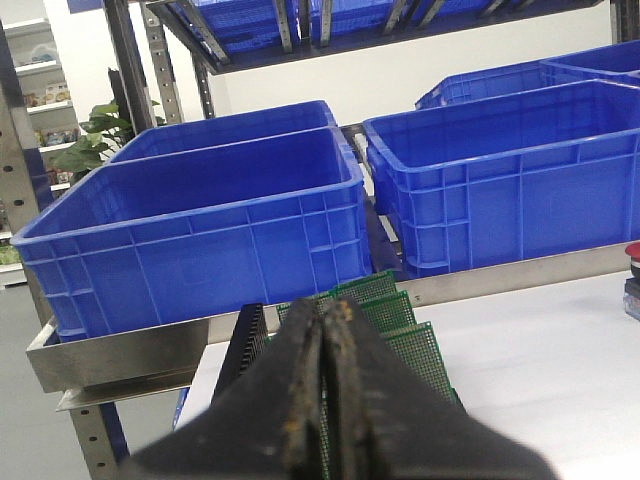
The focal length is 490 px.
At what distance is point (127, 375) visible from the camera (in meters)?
0.598

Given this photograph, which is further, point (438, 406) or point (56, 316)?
point (56, 316)

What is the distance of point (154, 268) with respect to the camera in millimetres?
566

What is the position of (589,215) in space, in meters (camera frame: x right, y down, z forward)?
(0.324, -0.005, 0.600)

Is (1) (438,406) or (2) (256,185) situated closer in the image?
(1) (438,406)

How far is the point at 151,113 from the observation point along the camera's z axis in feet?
3.817

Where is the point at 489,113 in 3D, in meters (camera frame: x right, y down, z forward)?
(0.284, -0.179, 0.834)

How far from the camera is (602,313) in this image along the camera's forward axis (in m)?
0.530

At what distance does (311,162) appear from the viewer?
2.769 ft

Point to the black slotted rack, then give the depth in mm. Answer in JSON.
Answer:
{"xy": [242, 345], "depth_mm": 390}

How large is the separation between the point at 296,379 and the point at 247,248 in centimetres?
50.1

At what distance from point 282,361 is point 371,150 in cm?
66.5

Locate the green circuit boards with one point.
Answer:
(395,324)

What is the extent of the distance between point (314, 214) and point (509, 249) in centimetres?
24.6

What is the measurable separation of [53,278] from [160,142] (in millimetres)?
553

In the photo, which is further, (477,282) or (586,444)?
(477,282)

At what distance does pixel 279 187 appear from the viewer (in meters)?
0.855

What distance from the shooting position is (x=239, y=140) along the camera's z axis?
3.532 ft

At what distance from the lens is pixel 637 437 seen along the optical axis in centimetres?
36.3
